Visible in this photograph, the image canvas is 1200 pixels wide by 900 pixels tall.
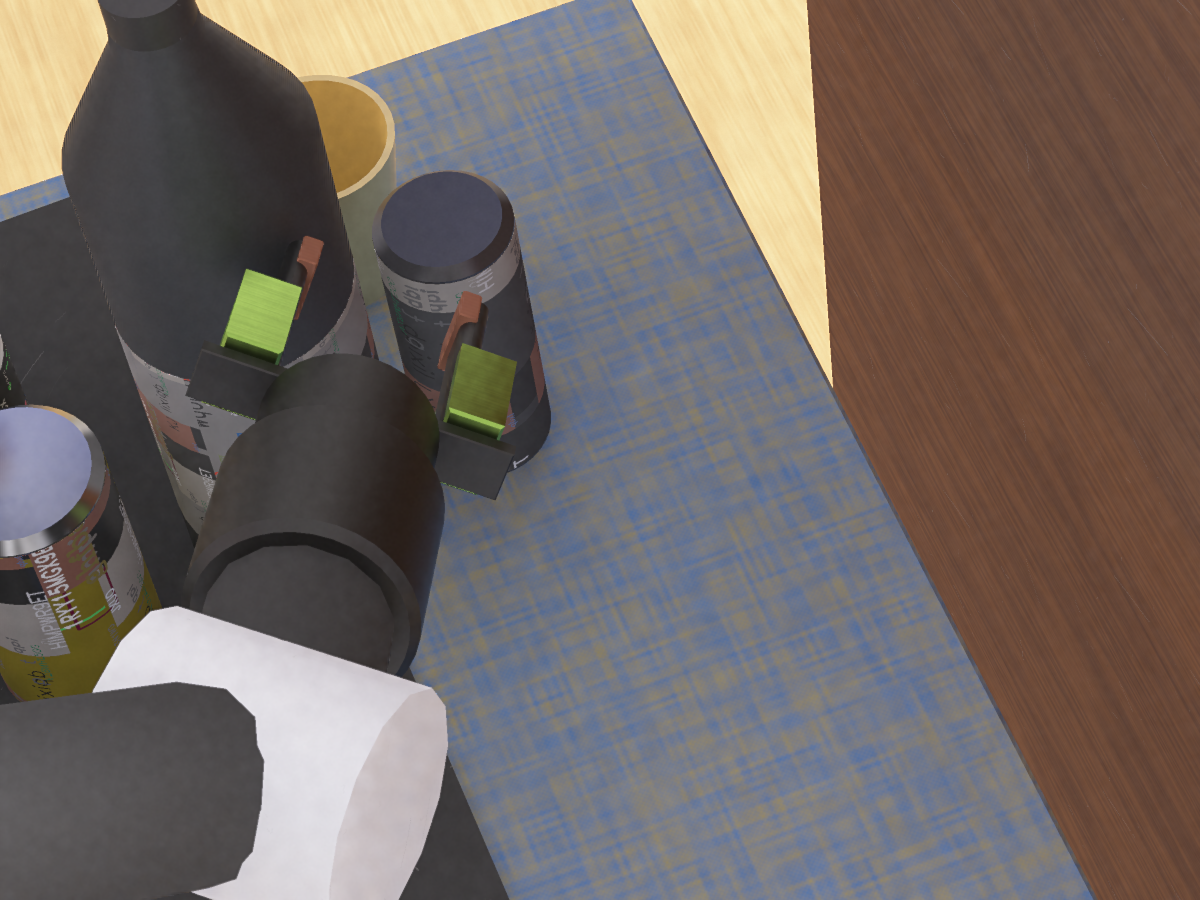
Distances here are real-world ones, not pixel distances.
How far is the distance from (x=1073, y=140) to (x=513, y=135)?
0.978ft

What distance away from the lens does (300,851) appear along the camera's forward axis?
0.890m

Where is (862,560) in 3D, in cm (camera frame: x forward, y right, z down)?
(129.9, 10.1, 4.2)

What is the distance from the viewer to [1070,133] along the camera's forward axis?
122.8cm

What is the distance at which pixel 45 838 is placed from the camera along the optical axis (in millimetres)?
832

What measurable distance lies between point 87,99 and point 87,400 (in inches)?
10.96

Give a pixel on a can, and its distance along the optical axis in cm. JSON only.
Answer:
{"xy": [62, 557], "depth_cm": 120.1}

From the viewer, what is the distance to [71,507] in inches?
47.08

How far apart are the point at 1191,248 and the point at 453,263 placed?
268 millimetres

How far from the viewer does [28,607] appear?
1.219 m

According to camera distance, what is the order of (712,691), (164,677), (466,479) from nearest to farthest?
(164,677) < (466,479) < (712,691)

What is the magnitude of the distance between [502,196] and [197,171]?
172mm

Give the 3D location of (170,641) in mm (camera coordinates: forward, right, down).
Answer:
(919, -117, 52)

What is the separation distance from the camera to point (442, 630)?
129.9 cm

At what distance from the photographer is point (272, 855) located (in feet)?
2.932

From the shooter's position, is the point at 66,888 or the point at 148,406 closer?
the point at 66,888

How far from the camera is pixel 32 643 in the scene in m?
1.239
